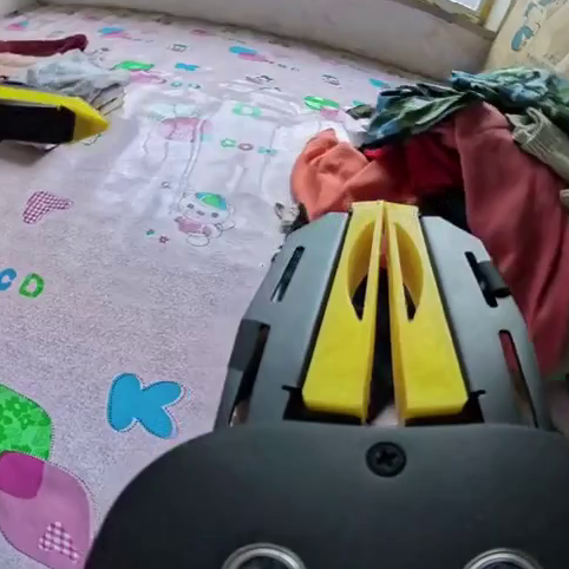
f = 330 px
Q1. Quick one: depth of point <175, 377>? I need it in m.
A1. 0.540 metres.

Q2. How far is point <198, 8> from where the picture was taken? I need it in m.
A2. 1.915 metres.

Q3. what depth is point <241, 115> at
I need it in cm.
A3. 111.4 centimetres.

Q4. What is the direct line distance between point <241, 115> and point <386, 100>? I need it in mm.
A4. 616 millimetres.

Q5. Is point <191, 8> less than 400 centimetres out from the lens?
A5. Yes.

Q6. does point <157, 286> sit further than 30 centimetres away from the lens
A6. Yes.

